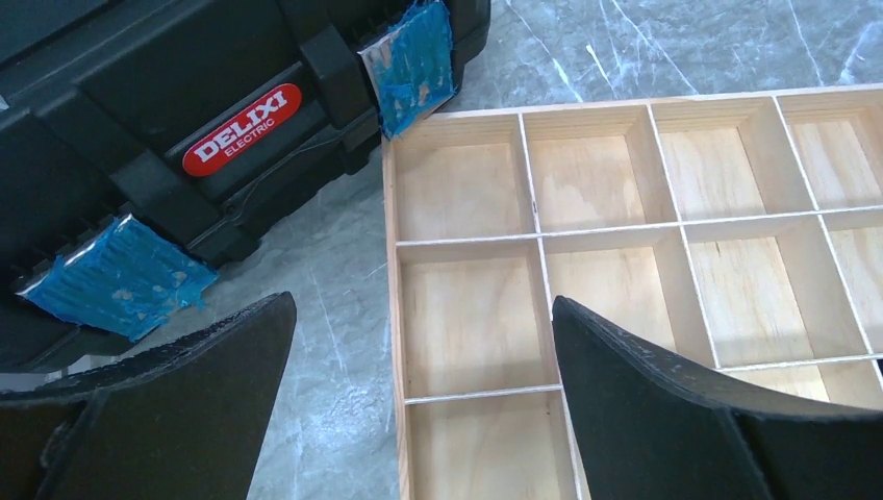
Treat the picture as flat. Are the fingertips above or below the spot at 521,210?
In the picture, the fingertips are below the spot at 521,210.
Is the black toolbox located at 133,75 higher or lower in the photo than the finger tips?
The black toolbox located at 133,75 is higher in the photo.
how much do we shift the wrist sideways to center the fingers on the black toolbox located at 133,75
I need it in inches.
Seen from the wrist camera, the black toolbox located at 133,75 is offset from the fingertips by 5.2 in left.
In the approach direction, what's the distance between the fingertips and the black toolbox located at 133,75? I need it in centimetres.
Projected onto the approach axis, the distance from the fingertips to the black toolbox located at 133,75 comes to 10.4 cm.
